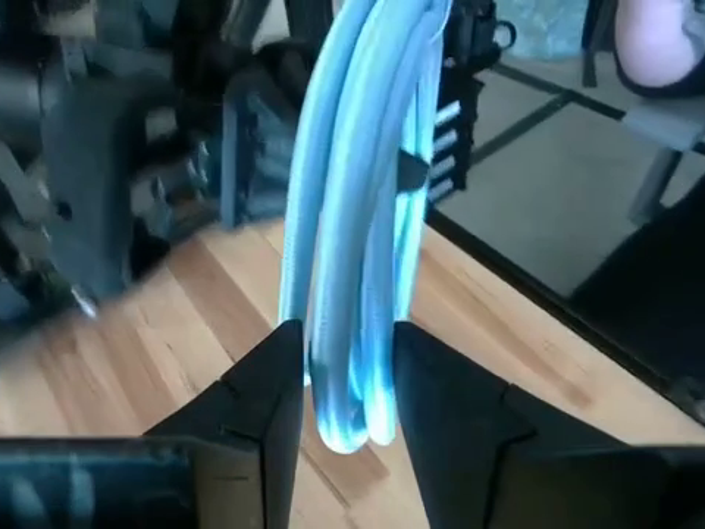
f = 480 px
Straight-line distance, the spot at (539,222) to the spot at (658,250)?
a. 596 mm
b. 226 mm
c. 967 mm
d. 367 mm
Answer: c. 967 mm
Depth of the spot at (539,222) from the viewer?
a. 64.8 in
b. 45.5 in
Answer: a. 64.8 in
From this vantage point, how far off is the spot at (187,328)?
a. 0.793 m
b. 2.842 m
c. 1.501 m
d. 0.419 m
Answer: d. 0.419 m
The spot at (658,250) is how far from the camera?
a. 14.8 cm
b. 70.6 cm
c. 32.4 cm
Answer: b. 70.6 cm
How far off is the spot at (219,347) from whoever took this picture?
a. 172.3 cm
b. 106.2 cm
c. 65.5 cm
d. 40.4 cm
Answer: d. 40.4 cm
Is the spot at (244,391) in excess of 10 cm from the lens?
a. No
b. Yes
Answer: a. No
